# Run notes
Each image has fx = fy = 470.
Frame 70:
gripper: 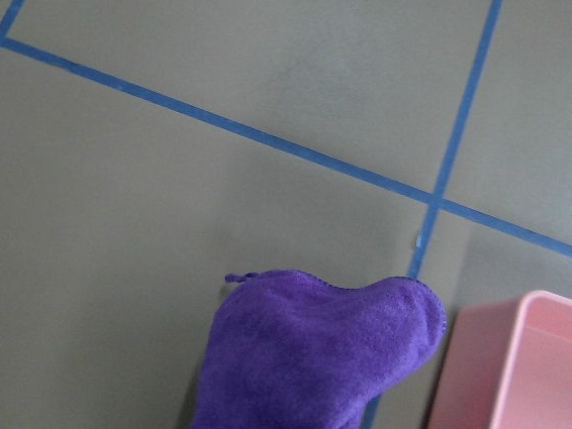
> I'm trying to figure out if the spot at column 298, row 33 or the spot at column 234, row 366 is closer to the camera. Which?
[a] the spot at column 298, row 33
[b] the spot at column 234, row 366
b
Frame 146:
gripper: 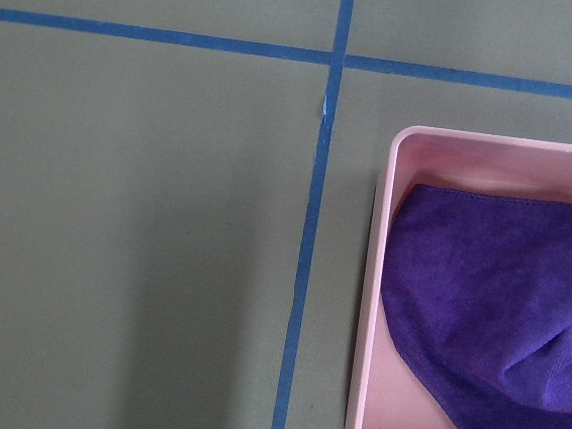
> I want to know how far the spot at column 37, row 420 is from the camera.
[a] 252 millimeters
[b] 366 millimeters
b
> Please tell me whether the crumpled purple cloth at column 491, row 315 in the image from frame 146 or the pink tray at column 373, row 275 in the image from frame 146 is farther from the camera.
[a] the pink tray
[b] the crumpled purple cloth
b
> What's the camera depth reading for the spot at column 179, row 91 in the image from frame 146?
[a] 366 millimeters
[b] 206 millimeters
a
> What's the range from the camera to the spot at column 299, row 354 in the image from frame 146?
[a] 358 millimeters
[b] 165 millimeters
a
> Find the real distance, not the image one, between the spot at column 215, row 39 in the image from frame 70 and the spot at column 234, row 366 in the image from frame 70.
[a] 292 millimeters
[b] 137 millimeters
a
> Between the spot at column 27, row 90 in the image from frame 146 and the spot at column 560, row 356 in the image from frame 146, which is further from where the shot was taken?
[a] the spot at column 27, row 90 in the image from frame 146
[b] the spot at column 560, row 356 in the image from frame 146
a
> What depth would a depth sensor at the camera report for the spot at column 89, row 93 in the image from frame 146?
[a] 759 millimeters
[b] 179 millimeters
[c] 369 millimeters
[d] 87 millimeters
c
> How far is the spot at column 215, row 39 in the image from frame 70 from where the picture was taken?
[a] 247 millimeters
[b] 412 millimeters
b
